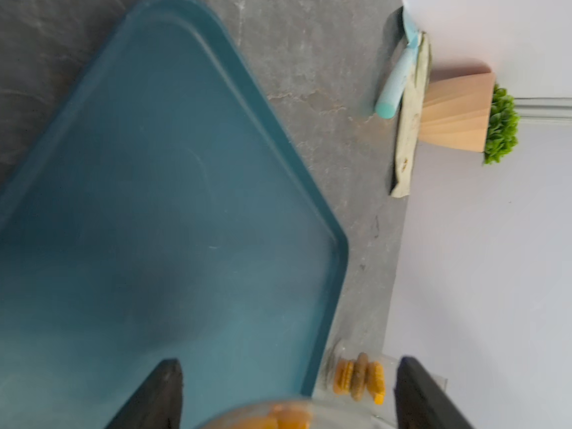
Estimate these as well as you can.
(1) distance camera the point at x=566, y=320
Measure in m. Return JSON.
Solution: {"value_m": 0.632}
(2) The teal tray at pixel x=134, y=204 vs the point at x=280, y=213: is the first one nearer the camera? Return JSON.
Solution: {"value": true}
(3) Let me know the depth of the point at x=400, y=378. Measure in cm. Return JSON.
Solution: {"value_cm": 9.4}
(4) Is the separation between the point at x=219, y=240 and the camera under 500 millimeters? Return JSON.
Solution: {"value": true}
